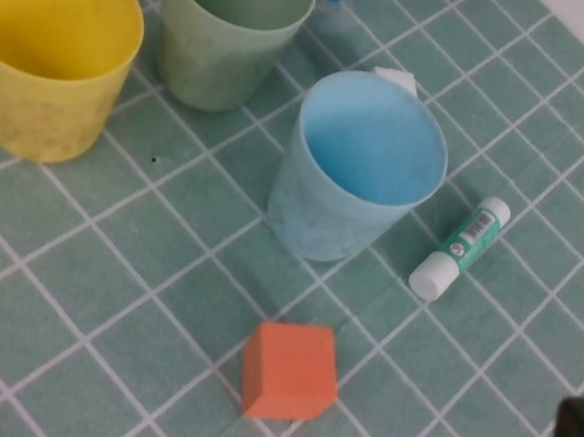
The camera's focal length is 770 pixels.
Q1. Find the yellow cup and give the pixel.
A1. [46, 47]

